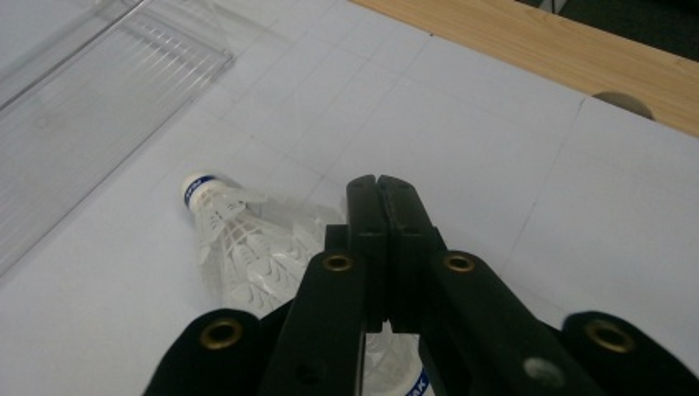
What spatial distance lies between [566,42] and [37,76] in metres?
0.43

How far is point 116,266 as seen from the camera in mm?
212

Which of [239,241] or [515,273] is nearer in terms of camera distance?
[239,241]

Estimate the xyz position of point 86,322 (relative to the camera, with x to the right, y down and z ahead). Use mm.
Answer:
(-146, 70, 198)

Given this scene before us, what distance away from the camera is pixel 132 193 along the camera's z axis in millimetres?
233

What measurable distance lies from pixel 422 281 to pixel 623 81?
0.991 ft

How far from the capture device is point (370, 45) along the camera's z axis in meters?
0.28

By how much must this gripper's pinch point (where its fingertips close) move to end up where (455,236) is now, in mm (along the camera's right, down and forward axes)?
(54, 16, 97)

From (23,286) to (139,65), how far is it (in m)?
0.17

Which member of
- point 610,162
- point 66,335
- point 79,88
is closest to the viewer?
point 66,335

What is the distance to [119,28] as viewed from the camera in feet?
0.99

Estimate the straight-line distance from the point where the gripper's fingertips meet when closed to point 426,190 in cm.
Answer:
11.9

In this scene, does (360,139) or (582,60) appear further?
(582,60)

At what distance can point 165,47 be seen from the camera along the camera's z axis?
0.29 metres

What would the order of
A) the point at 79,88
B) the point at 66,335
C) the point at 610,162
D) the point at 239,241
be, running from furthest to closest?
the point at 79,88
the point at 610,162
the point at 66,335
the point at 239,241

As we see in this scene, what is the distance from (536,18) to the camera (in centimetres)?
31.1

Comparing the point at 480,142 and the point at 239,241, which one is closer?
the point at 239,241

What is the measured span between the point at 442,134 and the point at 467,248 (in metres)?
0.08

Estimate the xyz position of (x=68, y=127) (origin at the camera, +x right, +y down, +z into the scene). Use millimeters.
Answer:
(-203, -51, 258)

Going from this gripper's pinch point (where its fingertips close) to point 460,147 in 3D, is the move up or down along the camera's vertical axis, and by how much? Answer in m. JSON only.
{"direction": "up", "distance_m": 0.040}

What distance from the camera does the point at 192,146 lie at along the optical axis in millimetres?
247

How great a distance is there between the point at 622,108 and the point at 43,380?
40.7cm

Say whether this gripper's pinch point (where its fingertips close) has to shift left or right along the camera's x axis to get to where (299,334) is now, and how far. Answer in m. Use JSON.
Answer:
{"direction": "left", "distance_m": 0.017}

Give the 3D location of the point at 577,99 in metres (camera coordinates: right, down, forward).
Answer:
(0.160, -0.069, 0.249)

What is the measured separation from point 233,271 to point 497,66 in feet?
0.76

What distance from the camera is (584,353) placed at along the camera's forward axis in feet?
0.18

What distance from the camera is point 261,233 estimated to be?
17.2cm
